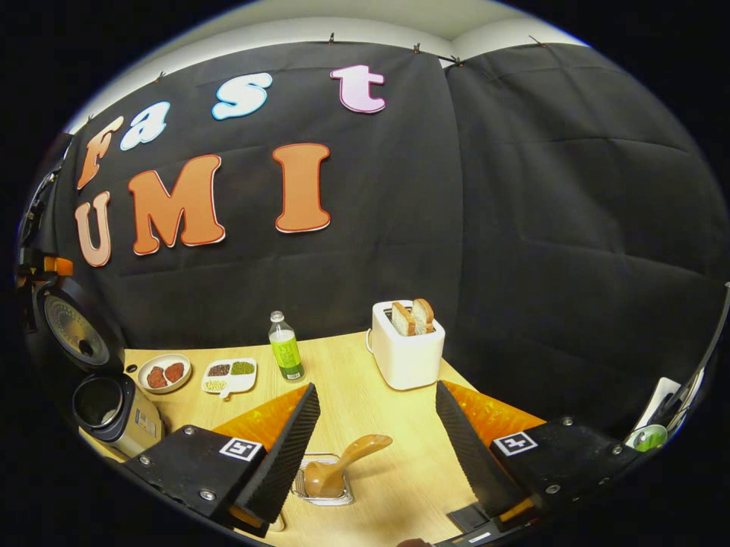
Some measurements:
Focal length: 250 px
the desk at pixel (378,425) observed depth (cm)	38.2
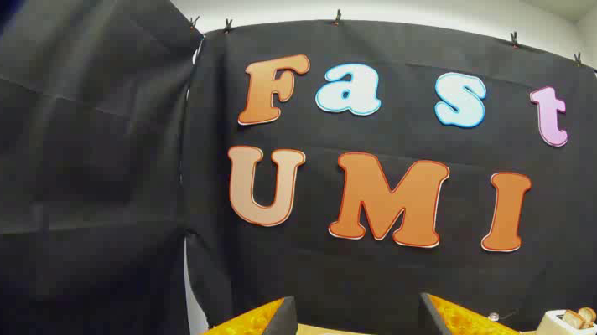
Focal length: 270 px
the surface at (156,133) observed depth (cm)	96.8
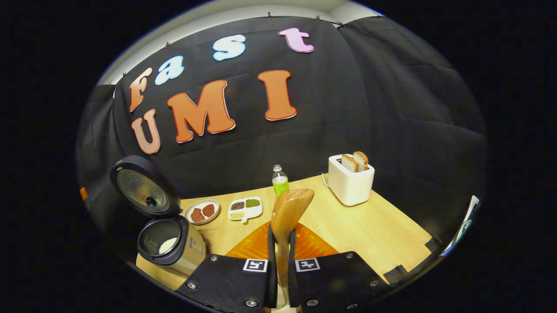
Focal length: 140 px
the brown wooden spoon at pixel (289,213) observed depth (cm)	10.3
